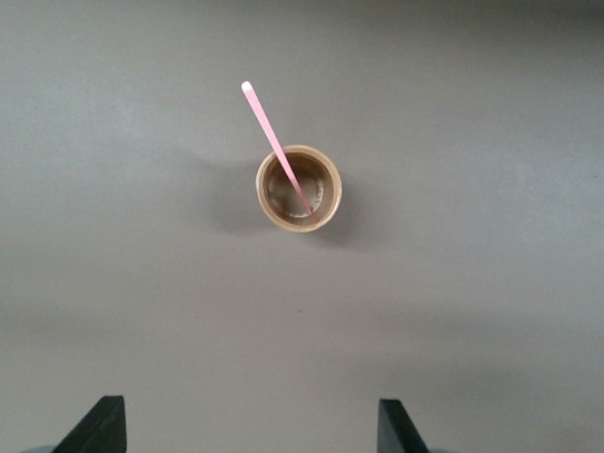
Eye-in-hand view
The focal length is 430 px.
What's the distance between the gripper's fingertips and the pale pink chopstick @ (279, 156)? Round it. 28 centimeters
